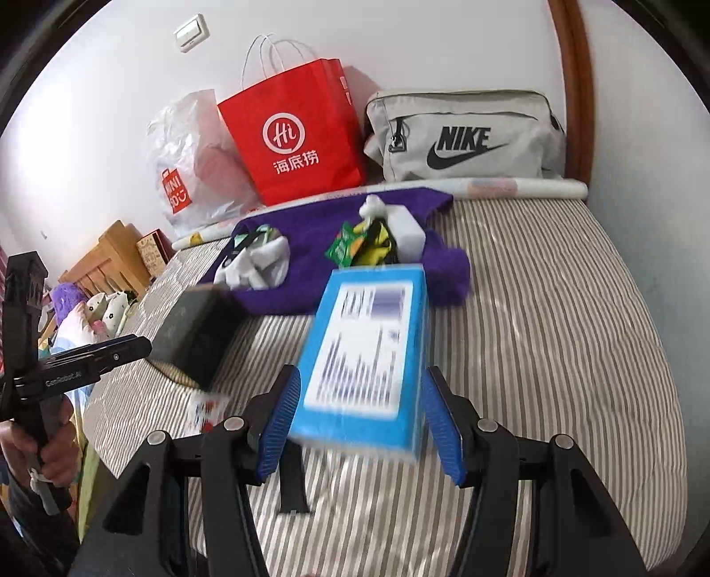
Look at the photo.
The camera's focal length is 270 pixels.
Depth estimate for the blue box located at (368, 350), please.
7.5 in.

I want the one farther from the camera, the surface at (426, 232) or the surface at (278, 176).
The surface at (278, 176).

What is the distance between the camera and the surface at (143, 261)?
32.8 in.

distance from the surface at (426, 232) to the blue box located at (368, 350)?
6.7 in.

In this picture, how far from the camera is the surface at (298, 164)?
18.7 in.

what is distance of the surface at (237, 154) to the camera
20.0 in.

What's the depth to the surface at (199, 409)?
10.1 in.

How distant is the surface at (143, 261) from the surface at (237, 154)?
27.4 in.

